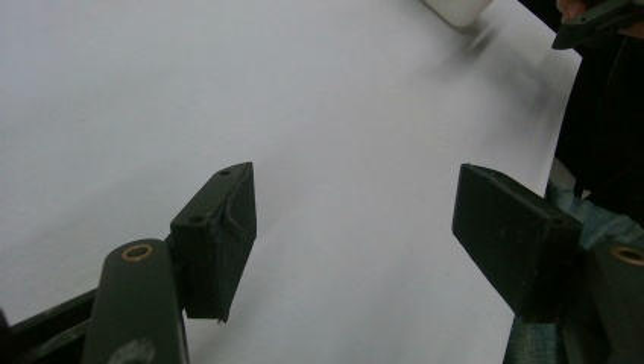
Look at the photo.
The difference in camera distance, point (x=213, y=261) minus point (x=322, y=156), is -135 mm.
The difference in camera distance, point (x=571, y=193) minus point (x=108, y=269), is 277 mm.
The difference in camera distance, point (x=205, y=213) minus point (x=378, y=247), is -120 mm.
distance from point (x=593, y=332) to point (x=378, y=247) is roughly 130 mm
